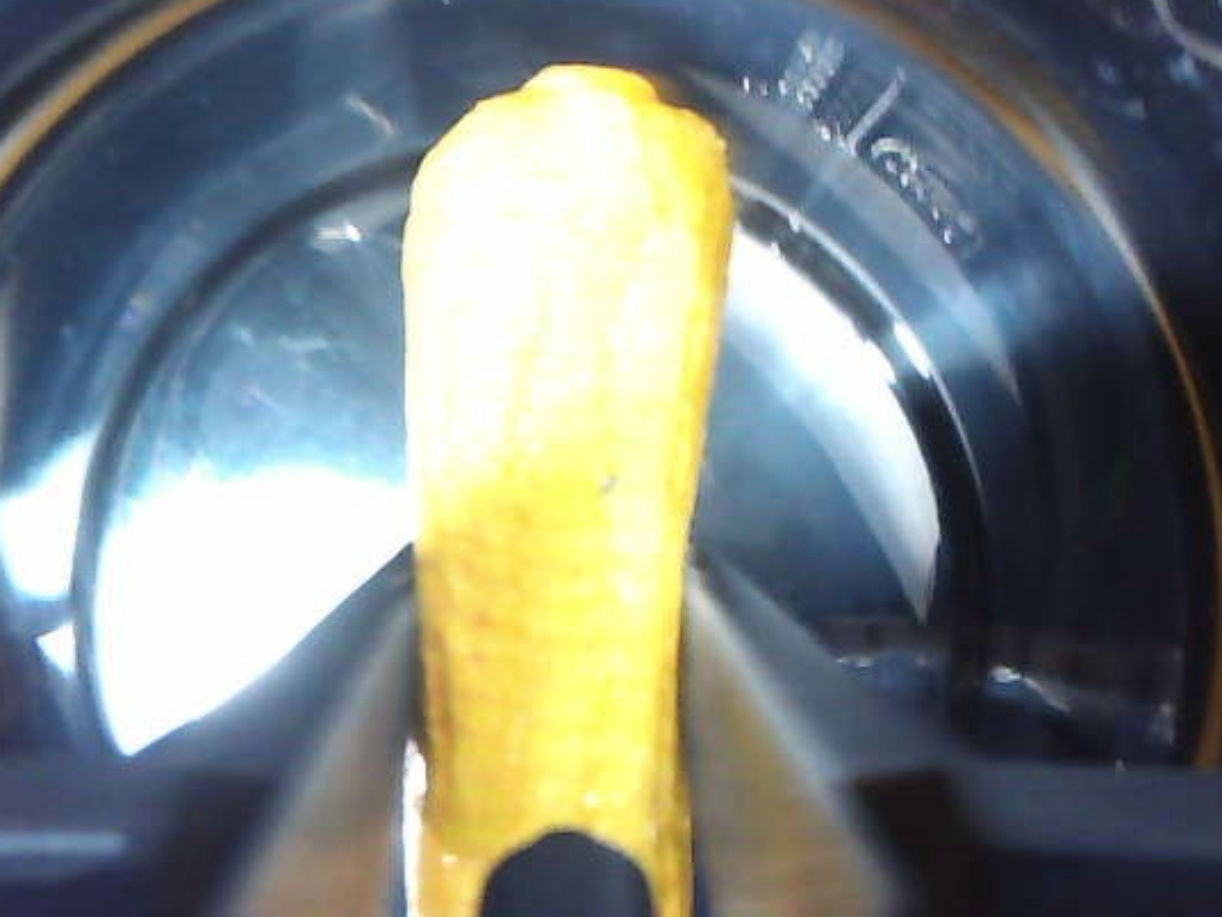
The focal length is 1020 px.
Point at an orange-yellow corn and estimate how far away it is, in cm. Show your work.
Pixel: (567, 372)
Edges: (410, 490), (697, 490)
Span in pixels = 697 - 410 = 287 px
Actual span ≈ 3.1 cm
Distance from the camera = focal length × actual span / span in pixels = 1020 × 3.1 / 287 = 11.0 cm
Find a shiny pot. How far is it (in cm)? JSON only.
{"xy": [986, 506], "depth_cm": 16.3}
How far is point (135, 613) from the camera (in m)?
0.172
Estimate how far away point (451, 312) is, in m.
0.108
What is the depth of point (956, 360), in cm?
16.3
